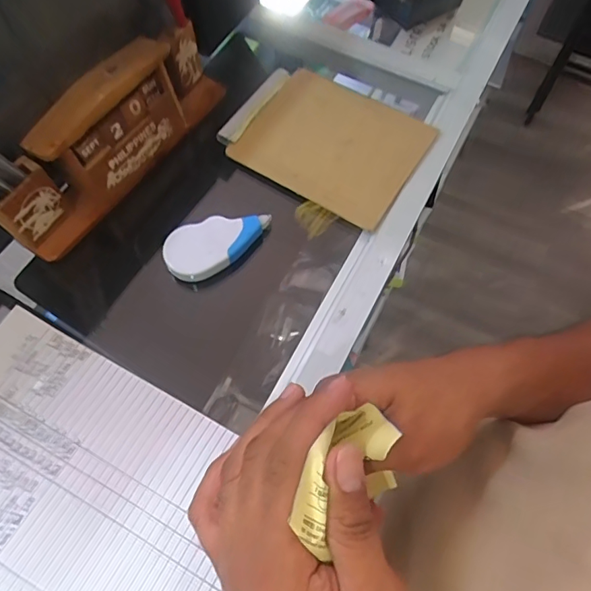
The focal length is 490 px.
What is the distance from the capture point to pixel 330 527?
0.20m

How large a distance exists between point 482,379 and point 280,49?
47.3 centimetres

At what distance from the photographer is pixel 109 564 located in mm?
301

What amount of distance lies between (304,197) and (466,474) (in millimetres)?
252

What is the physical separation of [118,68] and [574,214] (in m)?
1.72

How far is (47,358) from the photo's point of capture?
0.36 metres

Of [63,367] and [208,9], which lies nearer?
[63,367]

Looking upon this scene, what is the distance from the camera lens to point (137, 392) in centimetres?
35.4

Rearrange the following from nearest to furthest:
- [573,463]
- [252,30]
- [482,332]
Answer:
[573,463]
[252,30]
[482,332]

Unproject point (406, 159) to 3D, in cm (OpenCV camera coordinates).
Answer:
(10.1, -12.4, 44.2)

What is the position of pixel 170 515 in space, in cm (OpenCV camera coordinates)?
(-7.9, 14.0, 31.3)

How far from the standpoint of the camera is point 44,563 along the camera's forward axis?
11.83 inches

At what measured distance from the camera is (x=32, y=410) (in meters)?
0.34

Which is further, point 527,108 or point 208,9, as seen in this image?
point 527,108

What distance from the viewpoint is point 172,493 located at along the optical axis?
0.32 m

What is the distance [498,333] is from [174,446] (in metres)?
1.38

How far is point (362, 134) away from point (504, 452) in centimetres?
29.4

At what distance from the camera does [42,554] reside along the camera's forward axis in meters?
0.30

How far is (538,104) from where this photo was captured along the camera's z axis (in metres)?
1.79

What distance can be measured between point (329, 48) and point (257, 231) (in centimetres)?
25.3

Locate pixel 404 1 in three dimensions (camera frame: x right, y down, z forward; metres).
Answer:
(0.120, -0.322, 0.528)

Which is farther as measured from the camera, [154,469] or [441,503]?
[154,469]

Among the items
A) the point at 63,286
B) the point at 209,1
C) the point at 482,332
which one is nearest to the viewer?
the point at 63,286
